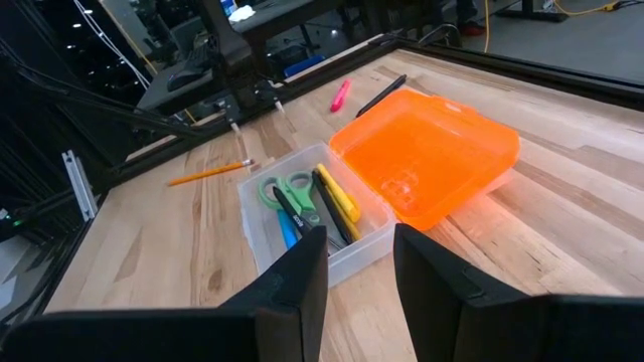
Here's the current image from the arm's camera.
Prompt: Is the green-handled scissors at pixel (298, 192) within a radius of 49 cm around the gripper fingertips? (Y/N)
Response: Y

Prompt: Measure the sideways offset of the lid at pixel (424, 149) from the jaws. Answer in a sentence.
Response: The side offset from the fingertips to the lid at pixel (424, 149) works out to 10.5 cm right.

Prompt: How much approach distance remains between the fingertips and the lid at pixel (424, 149)? Answer in a sentence.
Response: The gripper's remaining advance to be level with the lid at pixel (424, 149) is 28.8 cm.

